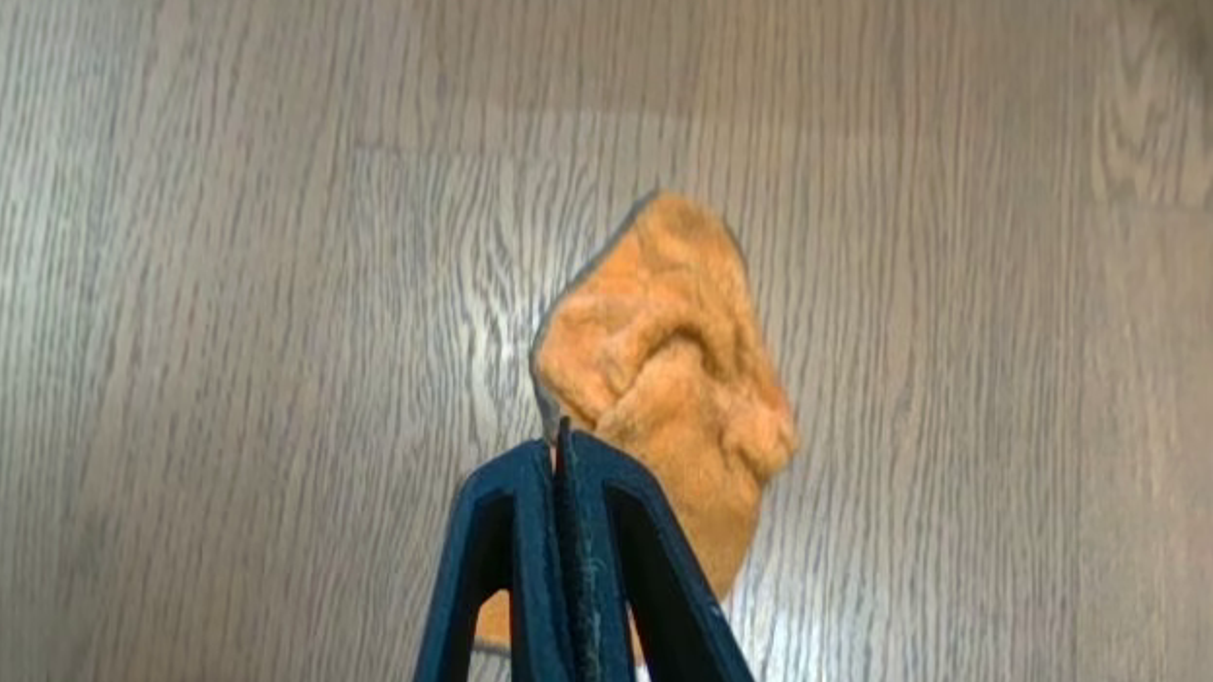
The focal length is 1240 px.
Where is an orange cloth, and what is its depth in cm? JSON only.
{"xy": [654, 364], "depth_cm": 59.9}
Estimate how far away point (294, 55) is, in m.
0.653
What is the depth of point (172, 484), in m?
0.622
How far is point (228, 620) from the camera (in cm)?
61.3
